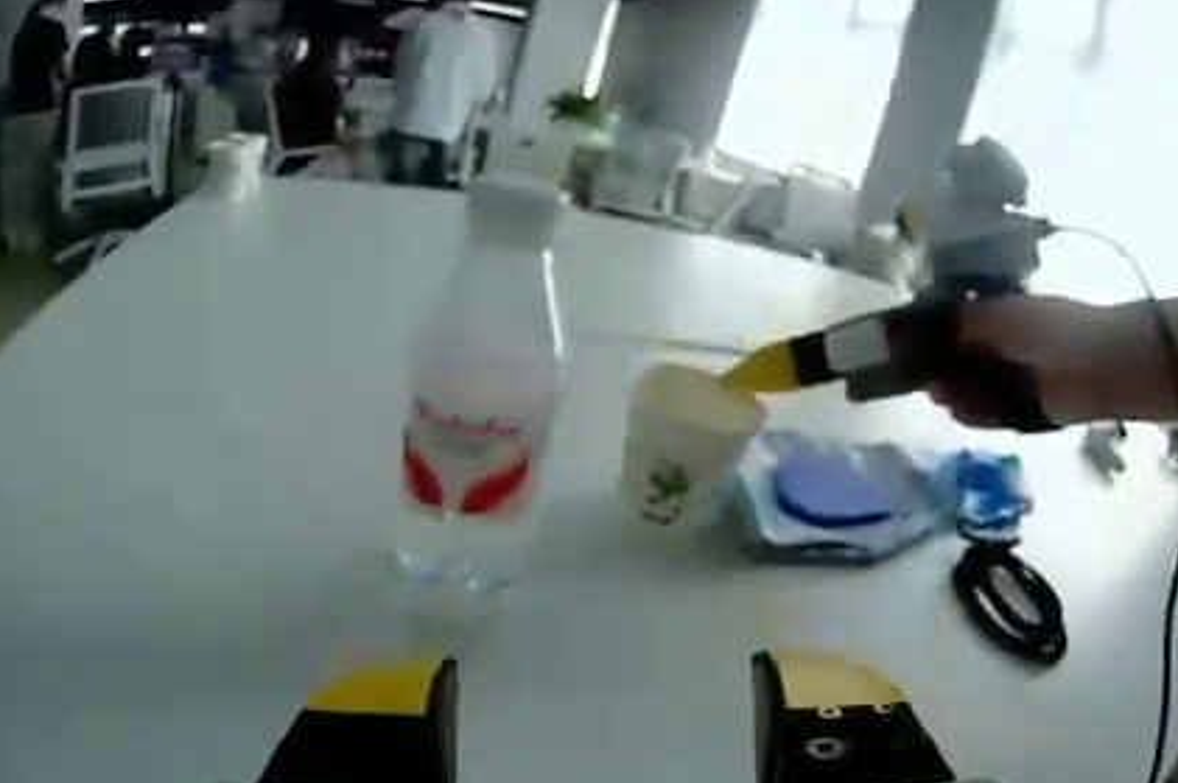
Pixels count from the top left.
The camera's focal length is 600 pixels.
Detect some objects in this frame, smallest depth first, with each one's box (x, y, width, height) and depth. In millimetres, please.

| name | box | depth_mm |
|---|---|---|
| clear plastic bottle | [397, 173, 165, 420] | 183 |
| white paper cup | [618, 364, 149, 162] | 277 |
| blue plastic packet | [943, 450, 89, 93] | 434 |
| white paper cup | [204, 131, 62, 68] | 702 |
| white chair | [772, 162, 84, 101] | 2255 |
| white chair | [669, 151, 75, 81] | 3149 |
| white chair | [590, 126, 101, 95] | 3217 |
| green potted plant | [548, 87, 68, 117] | 3255 |

